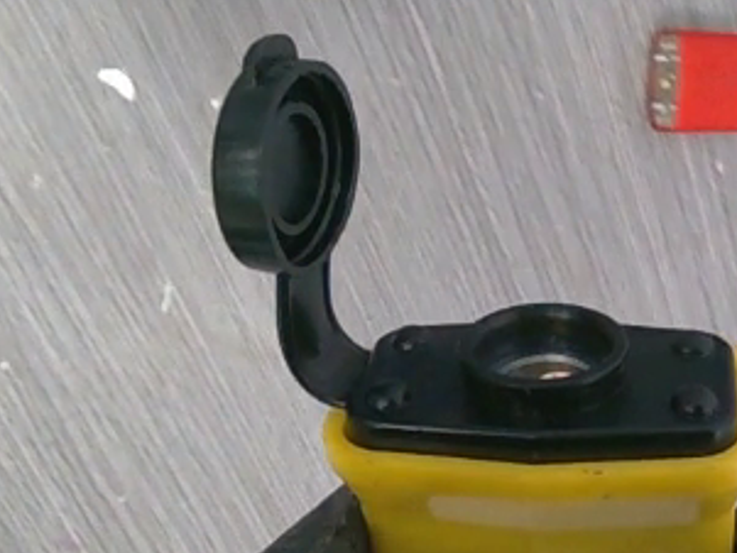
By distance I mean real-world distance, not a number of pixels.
What's the spatial distance between point <30, 422> and point <341, 145>? -> ~26.0 cm
Which is further off, point <606, 390> or point <236, 11>? -> point <236, 11>
Please give distance of point <606, 390> from point <236, 11>. -> ~24.9 cm
How far away from the viewer does point <537, 45> sit? -> ~35.7 cm
i need the depth for point <30, 422> -> ~35.4 cm
Which is farther out, point <498, 138> or point <341, 145>? -> point <498, 138>
From this vantage point, how far off is point <498, 170>? -> ~36.4 cm
Tell me how far it is between point <537, 45> and point <498, 170>. -> ~4.3 cm
